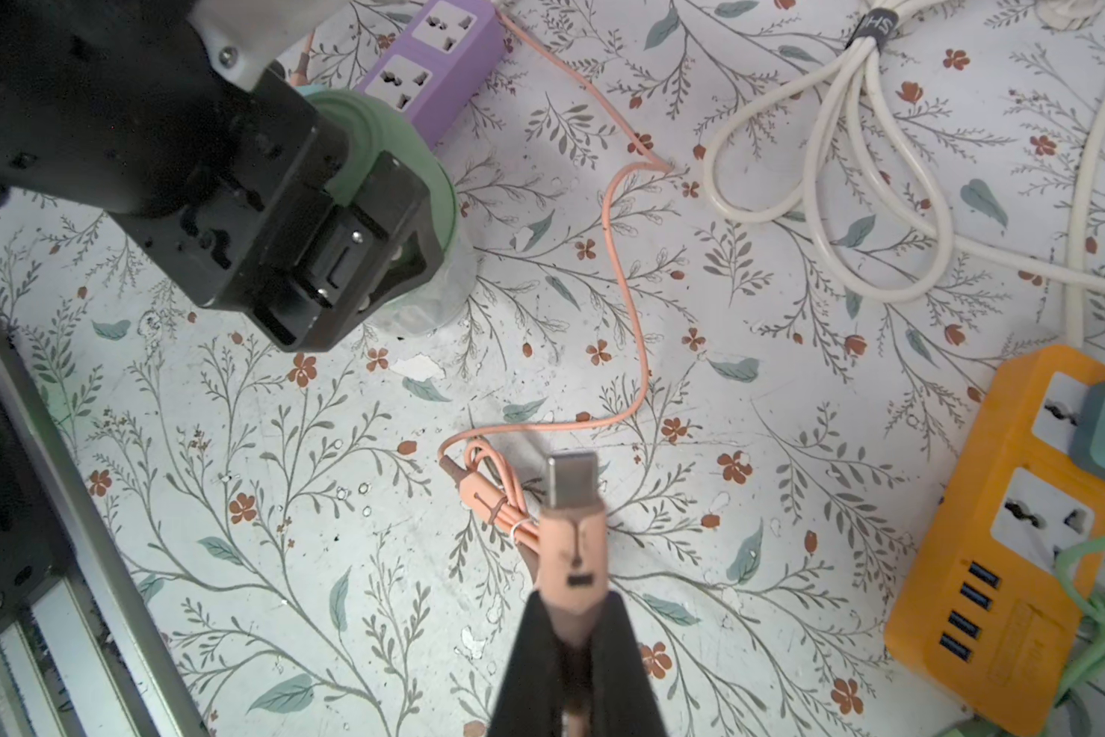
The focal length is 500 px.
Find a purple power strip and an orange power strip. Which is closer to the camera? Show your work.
Purple power strip: pixel (439, 60), depth ≈ 32.6 cm
Orange power strip: pixel (982, 628), depth ≈ 21.0 cm
Compare the depths: 21.0 < 32.6
Closer: orange power strip
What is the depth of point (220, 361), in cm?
31.1
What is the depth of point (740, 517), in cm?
25.9
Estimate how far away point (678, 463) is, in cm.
27.0
